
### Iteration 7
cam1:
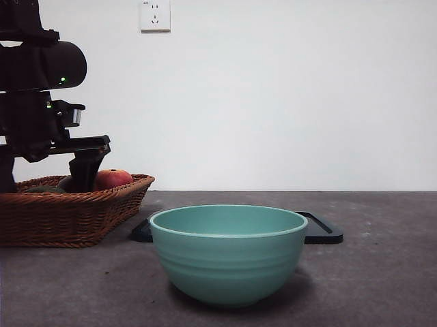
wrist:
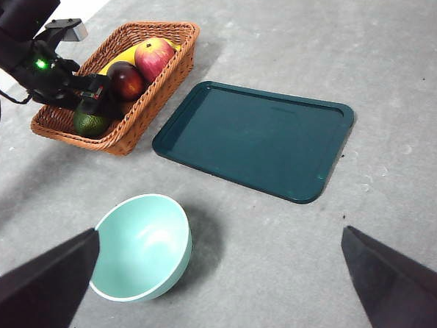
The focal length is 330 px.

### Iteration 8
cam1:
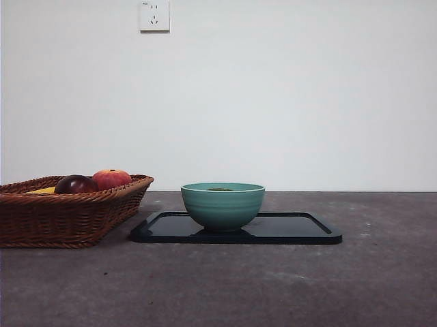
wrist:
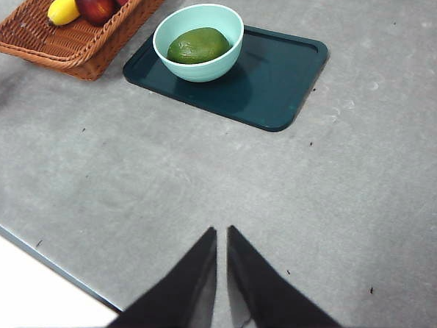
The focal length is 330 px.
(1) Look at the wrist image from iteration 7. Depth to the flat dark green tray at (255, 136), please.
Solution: I'd say 46.6 cm.
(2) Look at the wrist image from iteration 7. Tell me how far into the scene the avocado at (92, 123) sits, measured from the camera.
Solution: That's 51.4 cm.
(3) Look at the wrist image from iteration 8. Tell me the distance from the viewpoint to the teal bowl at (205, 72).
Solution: The camera is 41.4 cm from the teal bowl at (205, 72).
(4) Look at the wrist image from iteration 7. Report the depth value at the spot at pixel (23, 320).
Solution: That's 8.4 cm.
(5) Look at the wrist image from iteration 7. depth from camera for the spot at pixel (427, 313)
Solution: Estimated at 7.9 cm.
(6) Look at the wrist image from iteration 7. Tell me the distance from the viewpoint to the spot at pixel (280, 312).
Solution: The spot at pixel (280, 312) sits about 32.9 cm away.
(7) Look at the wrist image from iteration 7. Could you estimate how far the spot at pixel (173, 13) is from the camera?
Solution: Somewhere near 75.3 cm.
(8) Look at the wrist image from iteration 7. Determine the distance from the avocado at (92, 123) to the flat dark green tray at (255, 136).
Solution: Straight line: 25.4 cm.
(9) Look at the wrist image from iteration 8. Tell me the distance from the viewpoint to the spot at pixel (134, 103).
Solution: Looks like 46.2 cm.
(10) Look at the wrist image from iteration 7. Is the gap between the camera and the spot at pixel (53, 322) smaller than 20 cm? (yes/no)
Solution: Yes
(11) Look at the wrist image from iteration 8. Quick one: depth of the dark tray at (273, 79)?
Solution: 44.2 cm.
